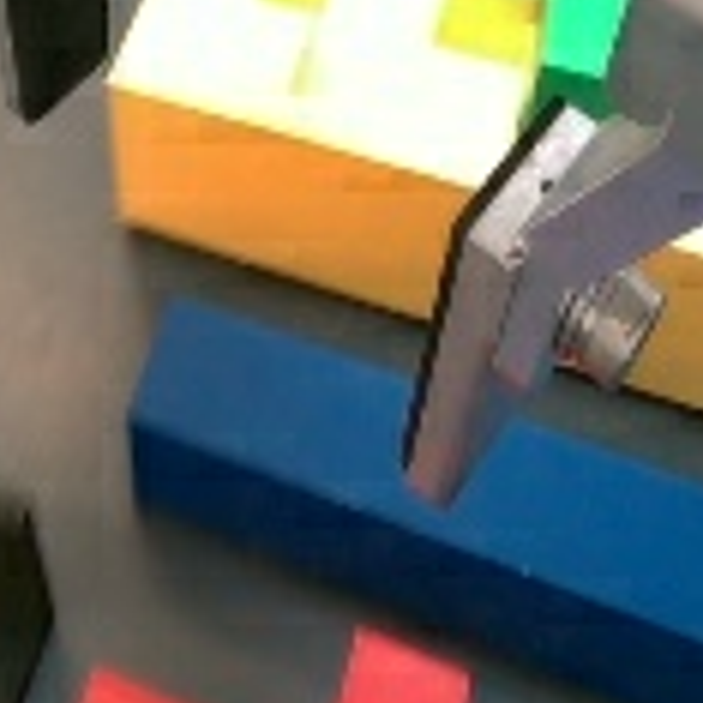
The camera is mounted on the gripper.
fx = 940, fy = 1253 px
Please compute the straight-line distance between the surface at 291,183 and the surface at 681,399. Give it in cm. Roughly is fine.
about 14 centimetres
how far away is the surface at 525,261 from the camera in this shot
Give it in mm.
about 120 millimetres
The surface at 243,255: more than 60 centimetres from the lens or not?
no
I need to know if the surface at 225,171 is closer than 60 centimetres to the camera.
yes
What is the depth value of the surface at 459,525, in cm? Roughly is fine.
about 26 centimetres
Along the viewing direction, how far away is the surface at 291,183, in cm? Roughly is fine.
about 32 centimetres
